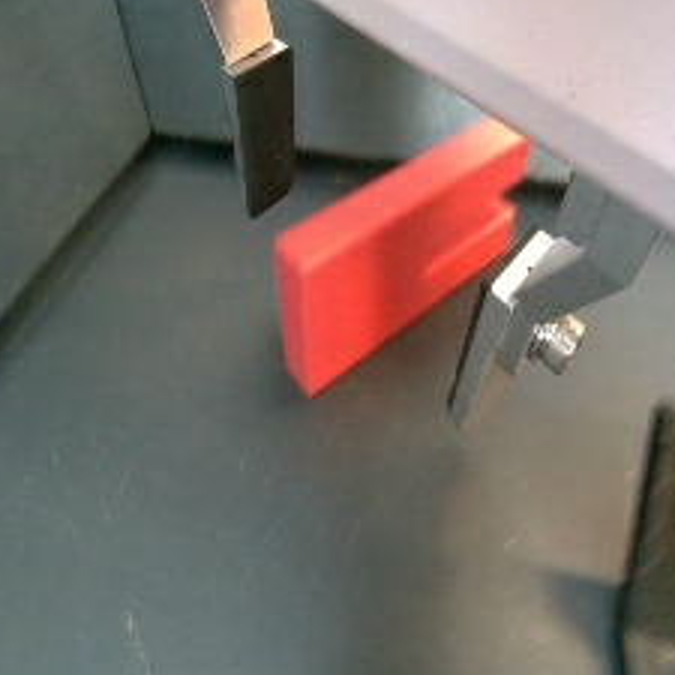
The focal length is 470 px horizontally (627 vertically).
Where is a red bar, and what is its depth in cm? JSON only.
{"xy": [352, 274], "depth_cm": 14.1}
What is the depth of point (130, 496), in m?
0.138
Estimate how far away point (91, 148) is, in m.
0.213
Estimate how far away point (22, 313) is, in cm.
18.1
